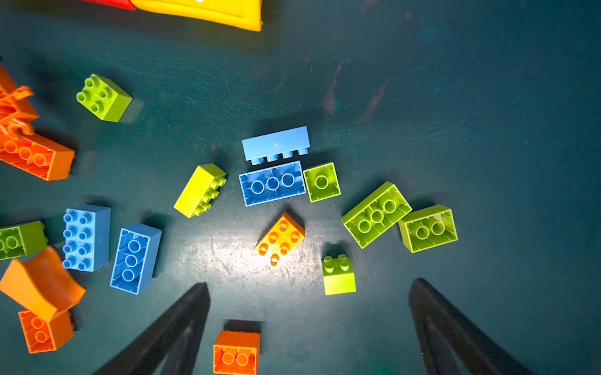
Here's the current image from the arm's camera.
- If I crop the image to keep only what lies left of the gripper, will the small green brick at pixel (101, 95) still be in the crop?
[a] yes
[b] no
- a
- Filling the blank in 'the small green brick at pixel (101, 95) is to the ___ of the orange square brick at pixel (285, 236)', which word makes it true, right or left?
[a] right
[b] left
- b
